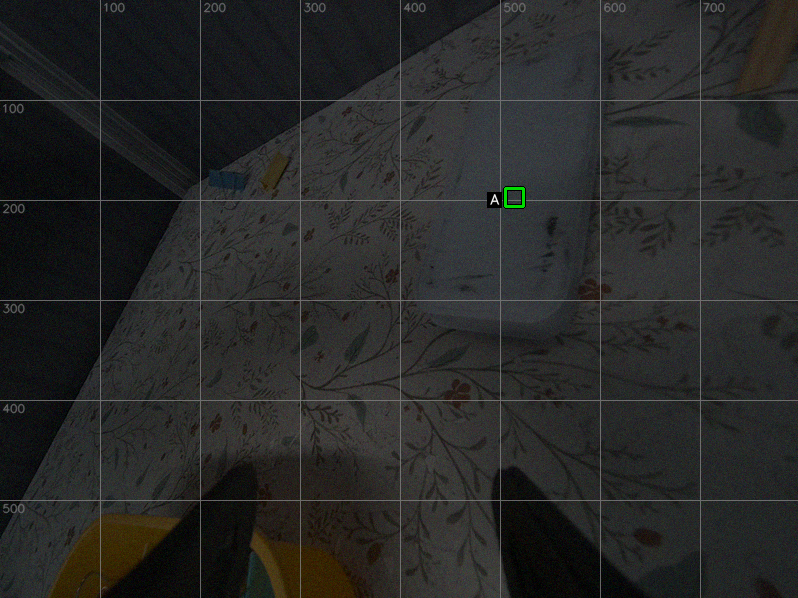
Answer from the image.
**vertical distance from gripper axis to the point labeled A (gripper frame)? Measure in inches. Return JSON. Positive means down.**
{"down_in": -1.8}

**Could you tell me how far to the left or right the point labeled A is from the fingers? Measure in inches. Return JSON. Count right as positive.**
{"right_in": 3.1}

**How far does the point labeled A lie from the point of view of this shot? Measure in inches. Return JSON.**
{"result_in": 7.8}

